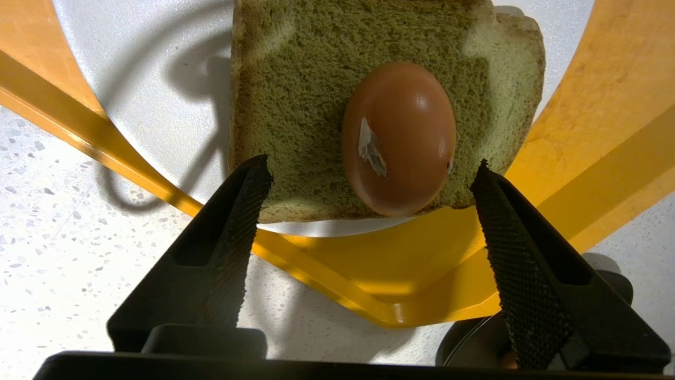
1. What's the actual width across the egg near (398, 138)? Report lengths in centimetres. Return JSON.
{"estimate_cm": 3.8}
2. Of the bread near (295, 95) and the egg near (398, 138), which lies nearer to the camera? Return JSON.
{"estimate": "egg"}
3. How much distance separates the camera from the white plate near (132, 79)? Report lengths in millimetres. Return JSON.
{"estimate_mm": 121}
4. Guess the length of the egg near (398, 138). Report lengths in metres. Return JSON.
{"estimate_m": 0.054}
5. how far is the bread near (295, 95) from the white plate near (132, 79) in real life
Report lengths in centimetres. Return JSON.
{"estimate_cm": 5.8}
